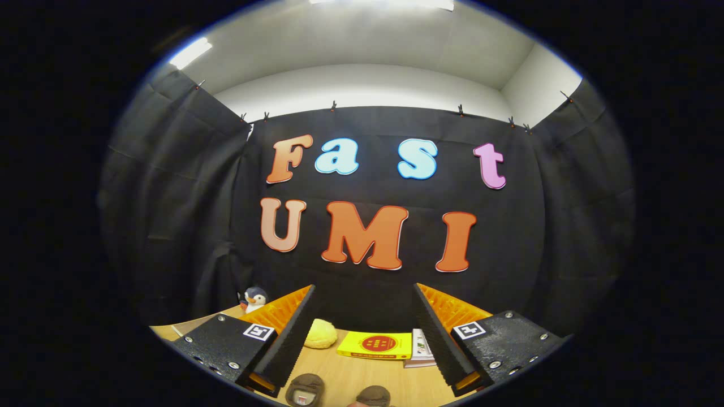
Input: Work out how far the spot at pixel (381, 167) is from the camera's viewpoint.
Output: 899 mm
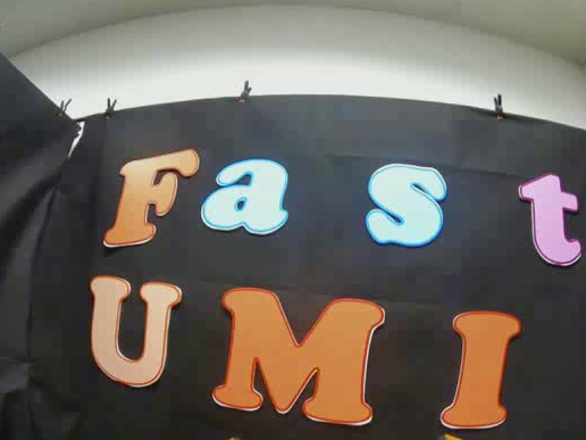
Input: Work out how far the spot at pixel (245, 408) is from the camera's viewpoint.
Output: 742 mm
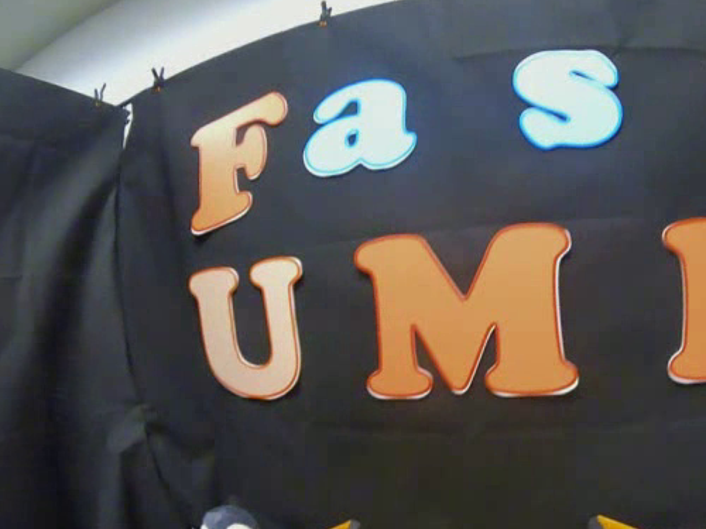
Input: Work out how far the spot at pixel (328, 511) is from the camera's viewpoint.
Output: 847 mm
